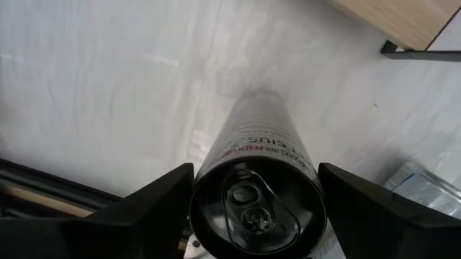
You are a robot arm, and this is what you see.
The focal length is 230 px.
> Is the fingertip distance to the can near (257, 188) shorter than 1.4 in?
Yes
